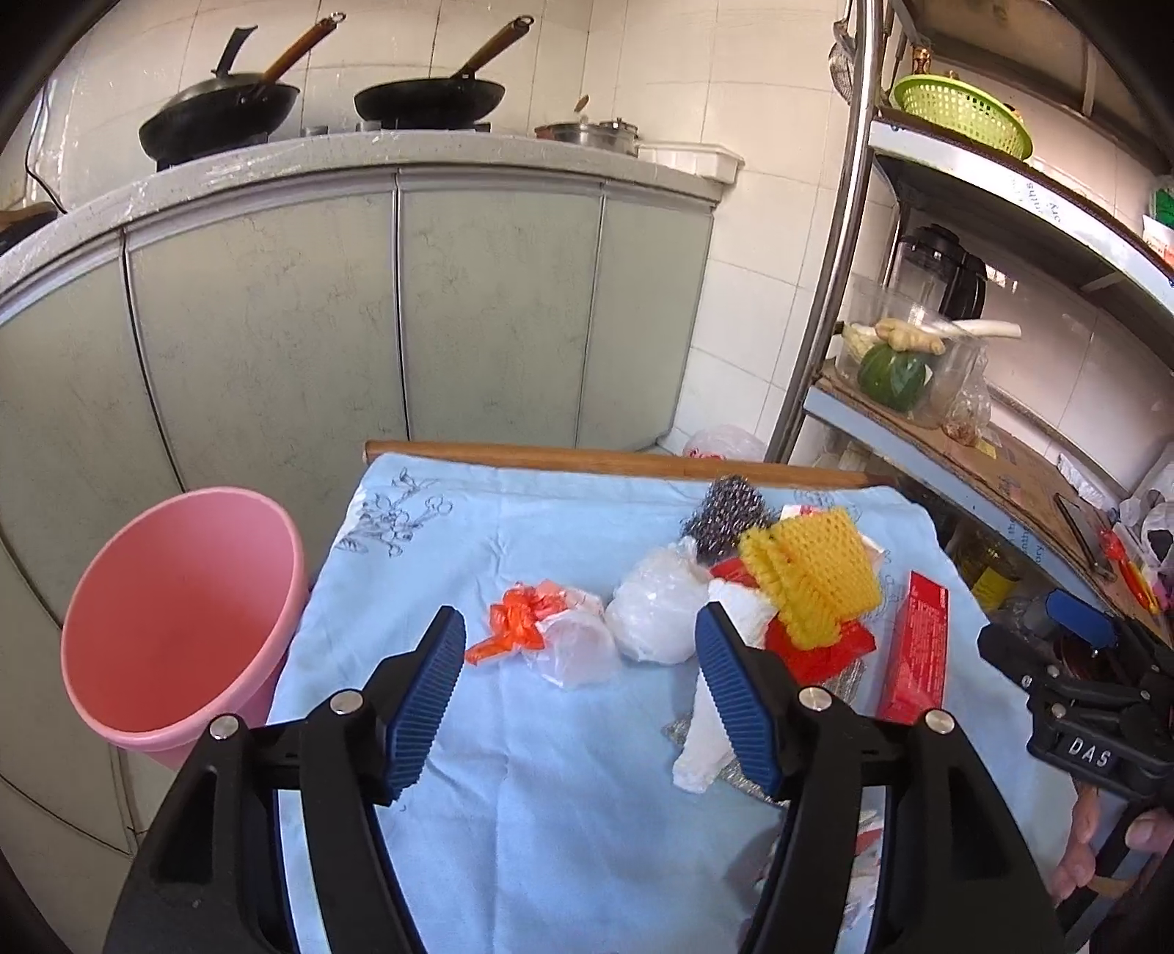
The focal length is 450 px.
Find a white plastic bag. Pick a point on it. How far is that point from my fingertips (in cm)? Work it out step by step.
Where the fingertips would meet: at (582, 616), depth ≈ 13.1 cm
White plastic bag: at (650, 617), depth ≈ 21.5 cm
Ahead = object depth - fingertip depth = 21.5 - 13.1 = 8.4 cm
Right of the fingertips ≈ 3.3 cm
Down from the fingertips ≈ 2.3 cm
Straight-line distance = √(ahead² + right² + down²) = √(8.4² + 3.3² + 2.3²) = 9.3 cm
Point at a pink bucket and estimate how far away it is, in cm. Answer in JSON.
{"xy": [218, 577], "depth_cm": 30.5}
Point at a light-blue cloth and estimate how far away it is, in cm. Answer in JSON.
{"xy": [544, 829], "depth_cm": 15.7}
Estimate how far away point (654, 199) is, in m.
0.790
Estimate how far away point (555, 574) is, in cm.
28.0
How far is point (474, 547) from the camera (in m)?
0.287
